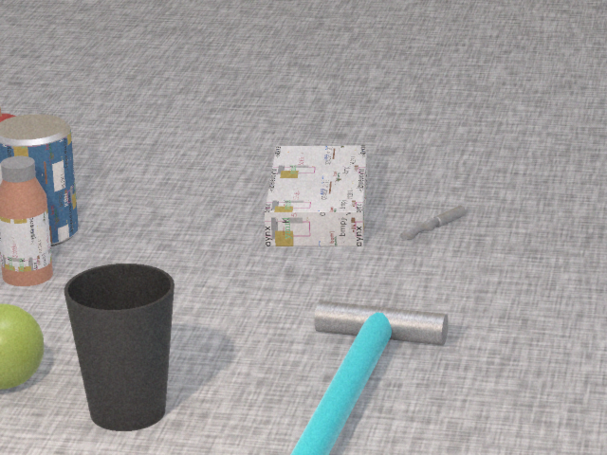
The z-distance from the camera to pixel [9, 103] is 2.2 metres.
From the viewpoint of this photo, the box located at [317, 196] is 1.8 metres away.
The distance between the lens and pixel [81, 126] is 2.1 metres.
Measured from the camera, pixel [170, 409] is 1.6 metres away.
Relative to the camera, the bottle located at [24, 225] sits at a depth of 1.7 metres.
